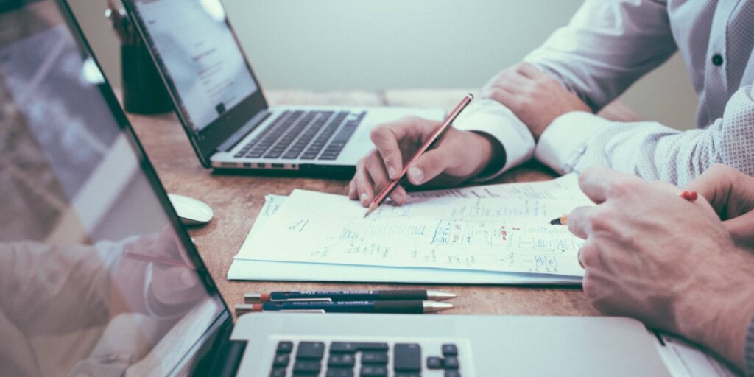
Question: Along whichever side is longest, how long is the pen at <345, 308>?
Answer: 134 millimeters

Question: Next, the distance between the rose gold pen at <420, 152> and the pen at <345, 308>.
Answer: 200 millimeters

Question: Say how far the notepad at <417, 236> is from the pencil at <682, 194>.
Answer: 181 millimeters

